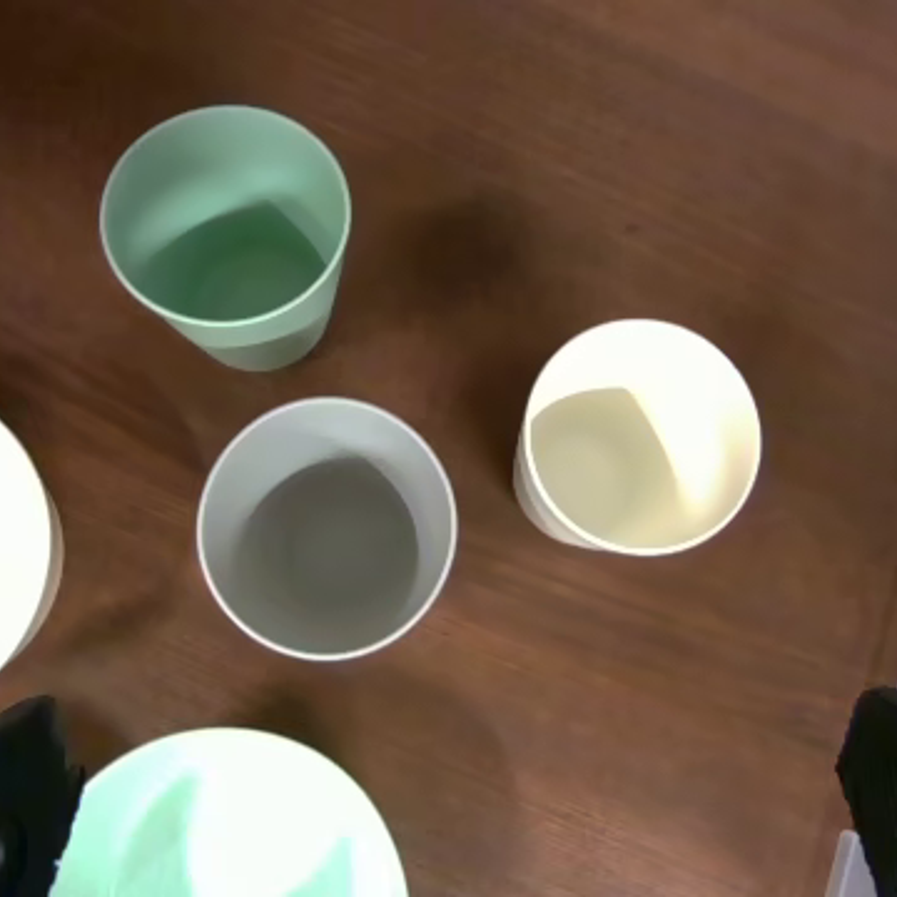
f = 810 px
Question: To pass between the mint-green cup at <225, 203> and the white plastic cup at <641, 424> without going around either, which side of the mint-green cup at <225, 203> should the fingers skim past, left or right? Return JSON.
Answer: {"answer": "right"}

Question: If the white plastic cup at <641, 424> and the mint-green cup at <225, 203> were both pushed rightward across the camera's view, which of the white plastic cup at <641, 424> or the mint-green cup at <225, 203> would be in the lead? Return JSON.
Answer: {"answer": "the white plastic cup"}

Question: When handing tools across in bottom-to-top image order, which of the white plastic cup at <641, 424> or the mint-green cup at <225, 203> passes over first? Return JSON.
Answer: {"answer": "the white plastic cup"}

